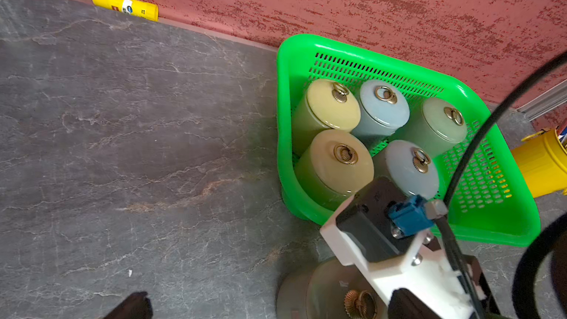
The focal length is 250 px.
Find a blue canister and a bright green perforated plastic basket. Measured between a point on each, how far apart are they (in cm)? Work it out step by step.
Blue canister: pixel (382, 100), depth ≈ 34.4 cm
Bright green perforated plastic basket: pixel (493, 206), depth ≈ 37.7 cm
Difference across the image ≈ 23.2 cm
Depth difference = 37.7 − 34.4 = 3.3 cm
Total distance = √(difference across the image² + depth difference²) = √(23.2² + 3.3²) = 23.4 cm
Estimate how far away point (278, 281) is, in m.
0.30
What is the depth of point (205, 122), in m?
0.36
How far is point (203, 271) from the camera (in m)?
0.28
